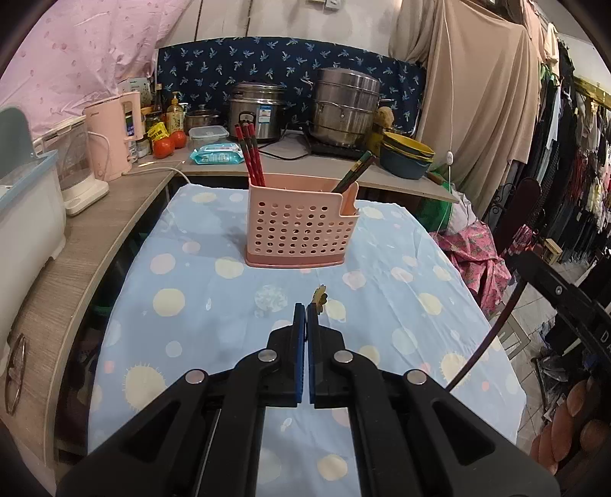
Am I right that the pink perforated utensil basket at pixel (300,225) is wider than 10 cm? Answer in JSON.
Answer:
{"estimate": true}
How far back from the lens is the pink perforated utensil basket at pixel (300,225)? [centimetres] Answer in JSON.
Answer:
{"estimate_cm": 36}
